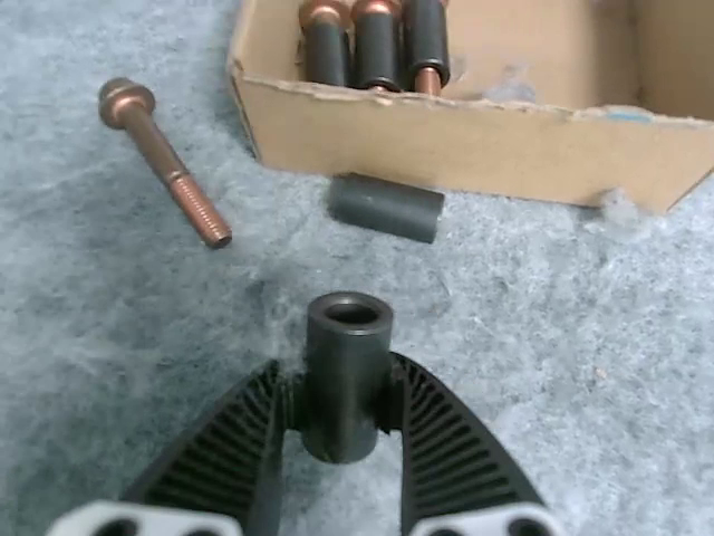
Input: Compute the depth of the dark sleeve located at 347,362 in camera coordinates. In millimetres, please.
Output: The camera is separated from the dark sleeve located at 347,362 by 104 millimetres.
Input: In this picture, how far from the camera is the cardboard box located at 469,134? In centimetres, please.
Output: Along the camera's viewing axis, the cardboard box located at 469,134 is 15.3 centimetres out.
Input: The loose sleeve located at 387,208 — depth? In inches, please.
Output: The z-distance from the camera to the loose sleeve located at 387,208 is 6.5 inches.
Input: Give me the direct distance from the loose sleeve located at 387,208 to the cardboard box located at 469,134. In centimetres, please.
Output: Taking depth into account, the loose sleeve located at 387,208 and the cardboard box located at 469,134 are 3.4 centimetres apart.
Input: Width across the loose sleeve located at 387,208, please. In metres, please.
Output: The breadth of the loose sleeve located at 387,208 is about 0.017 metres.
